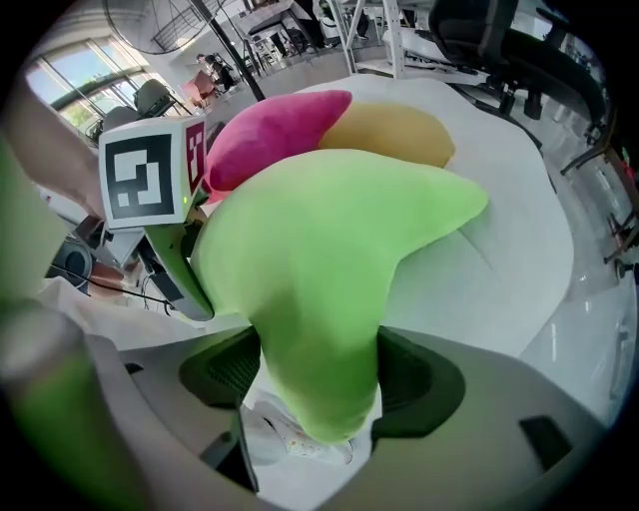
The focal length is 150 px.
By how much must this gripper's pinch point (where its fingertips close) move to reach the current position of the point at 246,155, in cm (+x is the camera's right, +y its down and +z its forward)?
(-7.7, -16.3, 4.2)

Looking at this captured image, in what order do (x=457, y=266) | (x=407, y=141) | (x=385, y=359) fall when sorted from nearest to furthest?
(x=385, y=359), (x=457, y=266), (x=407, y=141)

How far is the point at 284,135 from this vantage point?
182 millimetres

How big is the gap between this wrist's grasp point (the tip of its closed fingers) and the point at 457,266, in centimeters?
14.5

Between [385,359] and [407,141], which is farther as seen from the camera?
[407,141]

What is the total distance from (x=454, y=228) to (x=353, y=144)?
232 mm

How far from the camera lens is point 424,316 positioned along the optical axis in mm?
115

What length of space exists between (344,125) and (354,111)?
0.063 m

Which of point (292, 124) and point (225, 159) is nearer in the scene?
point (225, 159)

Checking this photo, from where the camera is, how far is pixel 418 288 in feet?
0.415

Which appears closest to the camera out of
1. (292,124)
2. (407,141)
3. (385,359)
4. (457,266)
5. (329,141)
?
(385,359)

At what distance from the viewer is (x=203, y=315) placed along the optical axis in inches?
4.89

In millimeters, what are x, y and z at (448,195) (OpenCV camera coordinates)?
(120, -50, 110)

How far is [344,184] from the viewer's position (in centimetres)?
9.3

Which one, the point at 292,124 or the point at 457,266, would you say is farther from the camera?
the point at 292,124

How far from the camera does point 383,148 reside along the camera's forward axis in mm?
221

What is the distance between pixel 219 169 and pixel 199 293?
132 millimetres

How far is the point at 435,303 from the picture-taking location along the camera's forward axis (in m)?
0.114

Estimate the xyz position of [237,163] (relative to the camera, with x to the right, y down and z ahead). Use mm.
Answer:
(-92, -97, 145)

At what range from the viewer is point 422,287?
0.125m

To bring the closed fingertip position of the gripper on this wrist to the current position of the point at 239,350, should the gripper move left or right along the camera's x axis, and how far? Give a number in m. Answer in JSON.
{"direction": "left", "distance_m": 0.031}

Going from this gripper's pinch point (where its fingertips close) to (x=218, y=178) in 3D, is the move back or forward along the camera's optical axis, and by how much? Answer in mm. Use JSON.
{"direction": "forward", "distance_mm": 32}

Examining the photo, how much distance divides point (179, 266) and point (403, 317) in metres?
0.210

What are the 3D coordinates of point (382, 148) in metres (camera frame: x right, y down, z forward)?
(0.111, -0.176, 0.222)

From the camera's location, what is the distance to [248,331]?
7.5cm

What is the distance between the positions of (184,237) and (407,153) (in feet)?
1.063

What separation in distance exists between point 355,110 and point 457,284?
1.314 ft
